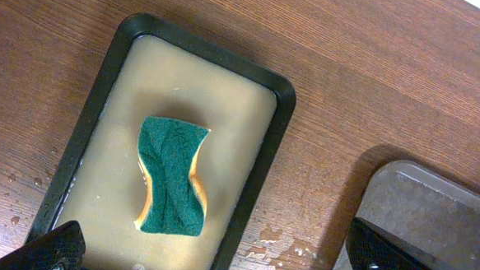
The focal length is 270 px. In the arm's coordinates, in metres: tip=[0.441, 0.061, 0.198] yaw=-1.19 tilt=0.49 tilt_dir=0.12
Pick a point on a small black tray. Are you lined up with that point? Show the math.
Small black tray: pixel (142, 24)
Spot straight below the gripper: (193, 175)
Gap right in the image ≈ -0.052 m
Gap up in the image ≈ 0.152 m
Image right, in the arm's axes = (cos(yaw), sin(yaw)) = (cos(-1.19), sin(-1.19)) = (0.372, -0.928)
Image up, in the arm's axes = (-sin(yaw), cos(yaw)) = (0.928, 0.372)
Move = gap right × image right + gap up × image up = -0.052 × (0.372, -0.928) + 0.152 × (0.928, 0.372) = (0.122, 0.105) m
Target = tip + move = (0.441, 0.061) + (0.122, 0.105) = (0.563, 0.166) m
Distance to move = √(0.122² + 0.105²) = 0.161 m
Lined up (within 0.02 m)? 0.161 ≥ 0.02, so no
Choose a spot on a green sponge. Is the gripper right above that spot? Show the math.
Green sponge: pixel (171, 138)
Spot straight below the gripper: (193, 175)
Gap right in the image ≈ -0.022 m
Gap up in the image ≈ 0.038 m
Image right, in the arm's axes = (cos(yaw), sin(yaw)) = (cos(-1.19), sin(-1.19)) = (0.372, -0.928)
Image up, in the arm's axes = (-sin(yaw), cos(yaw)) = (0.928, 0.372)
Move = gap right × image right + gap up × image up = -0.022 × (0.372, -0.928) + 0.038 × (0.928, 0.372) = (0.027, 0.035) m
Target = tip + move = (0.441, 0.061) + (0.027, 0.035) = (0.468, 0.096) m
Distance to move = √(0.027² + 0.035²) = 0.044 m
Lined up (within 0.02 m)? 0.044 ≥ 0.02, so no
